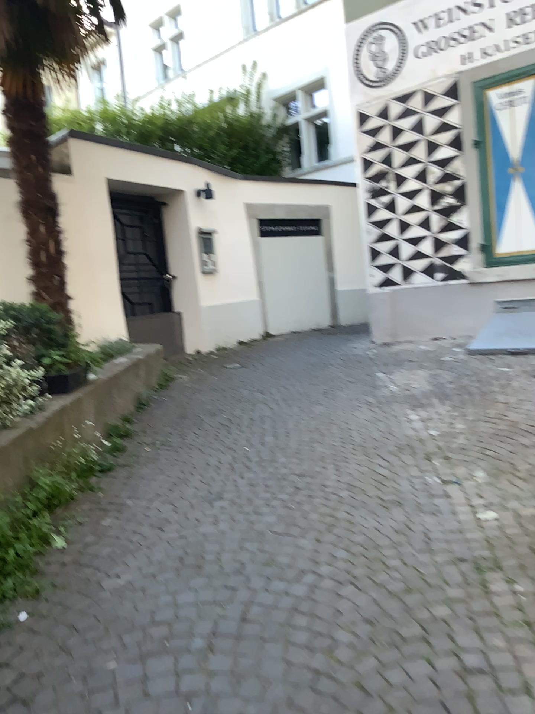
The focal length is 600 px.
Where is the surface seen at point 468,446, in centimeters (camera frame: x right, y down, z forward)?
(118, 57, 347)

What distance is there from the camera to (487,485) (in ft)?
9.58

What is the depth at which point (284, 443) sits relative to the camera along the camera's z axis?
377cm

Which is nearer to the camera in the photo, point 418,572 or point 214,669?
point 214,669

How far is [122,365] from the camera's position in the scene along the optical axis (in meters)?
4.88

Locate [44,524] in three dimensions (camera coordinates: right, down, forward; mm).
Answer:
(-976, 770, 2621)

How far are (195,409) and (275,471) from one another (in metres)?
1.68

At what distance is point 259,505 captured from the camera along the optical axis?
9.39 ft

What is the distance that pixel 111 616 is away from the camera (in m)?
2.05

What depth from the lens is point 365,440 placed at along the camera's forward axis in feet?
12.2

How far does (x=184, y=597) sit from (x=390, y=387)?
3208 mm

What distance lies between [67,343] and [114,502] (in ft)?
4.49

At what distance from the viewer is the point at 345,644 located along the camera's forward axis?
72.3 inches

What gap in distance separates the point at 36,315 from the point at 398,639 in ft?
9.99

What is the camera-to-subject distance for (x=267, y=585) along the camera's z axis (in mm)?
2168

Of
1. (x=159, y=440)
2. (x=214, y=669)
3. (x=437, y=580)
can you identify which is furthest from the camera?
(x=159, y=440)

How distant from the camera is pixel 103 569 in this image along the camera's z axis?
7.76 ft

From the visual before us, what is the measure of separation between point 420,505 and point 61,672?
168 cm

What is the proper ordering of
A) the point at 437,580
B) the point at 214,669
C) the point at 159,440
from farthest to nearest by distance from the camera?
the point at 159,440 > the point at 437,580 > the point at 214,669

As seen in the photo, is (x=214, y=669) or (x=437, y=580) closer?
(x=214, y=669)

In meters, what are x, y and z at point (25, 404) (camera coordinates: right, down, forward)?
(-1.31, 0.30, 3.22)

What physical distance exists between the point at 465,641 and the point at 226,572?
89 centimetres
